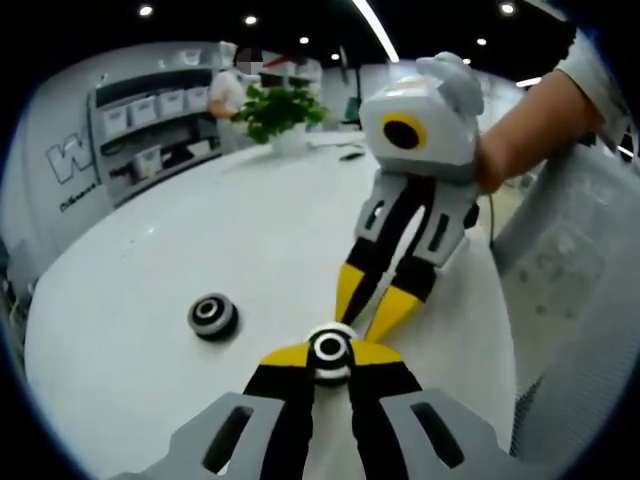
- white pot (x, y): <289, 139>
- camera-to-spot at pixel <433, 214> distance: 12.5 centimeters
